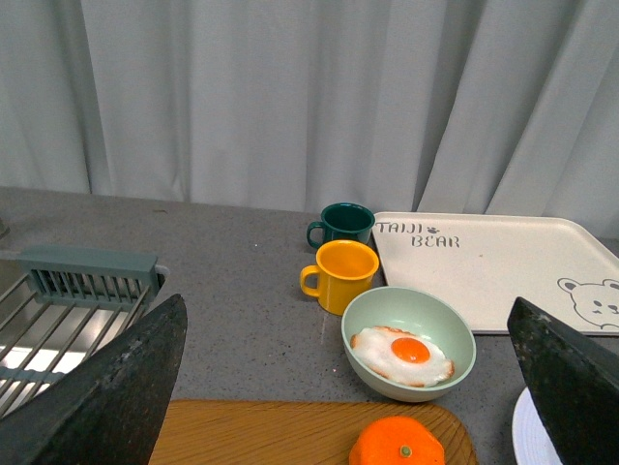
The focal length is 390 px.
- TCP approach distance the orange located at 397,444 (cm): 8.8
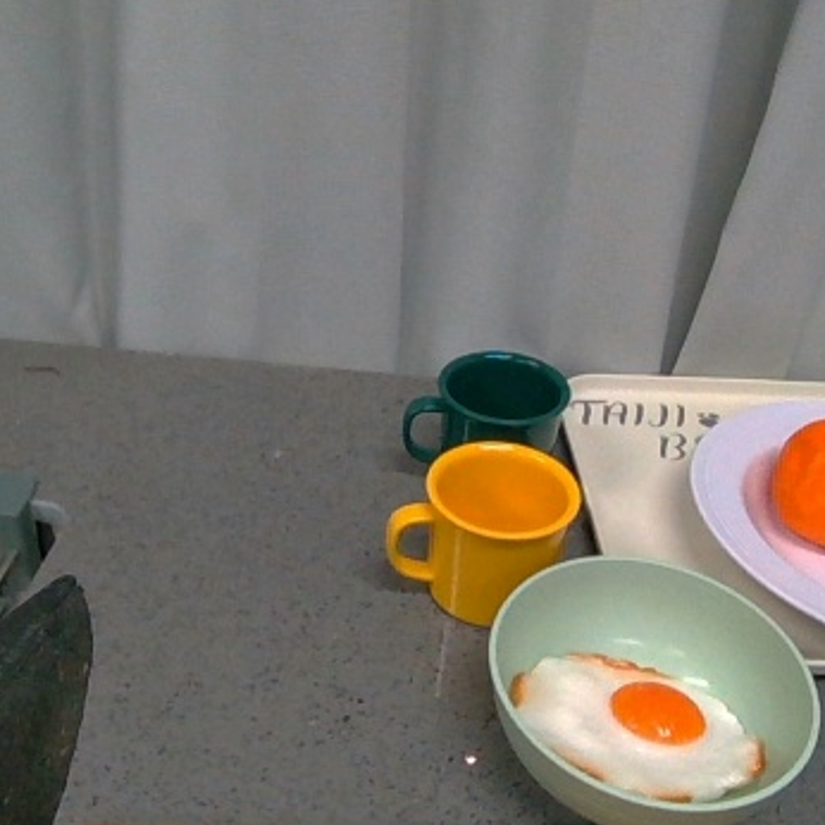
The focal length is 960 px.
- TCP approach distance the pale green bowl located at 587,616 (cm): 26.7
